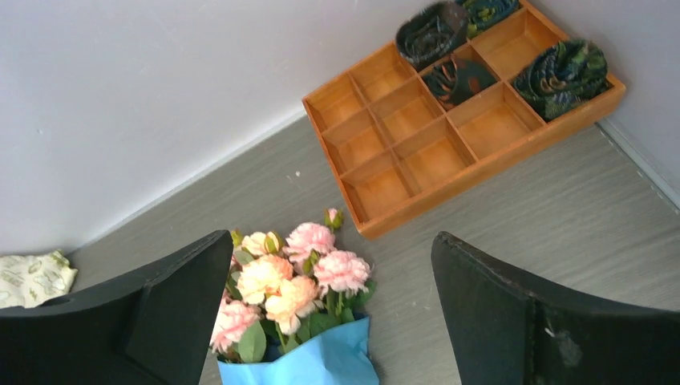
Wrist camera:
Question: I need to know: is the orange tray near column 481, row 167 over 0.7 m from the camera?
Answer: no

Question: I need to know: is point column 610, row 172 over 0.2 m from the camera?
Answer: yes

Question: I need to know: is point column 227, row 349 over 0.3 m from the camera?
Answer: yes

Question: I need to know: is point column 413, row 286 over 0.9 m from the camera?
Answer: no

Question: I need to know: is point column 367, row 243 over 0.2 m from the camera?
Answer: yes

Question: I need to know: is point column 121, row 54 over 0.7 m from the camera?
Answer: no

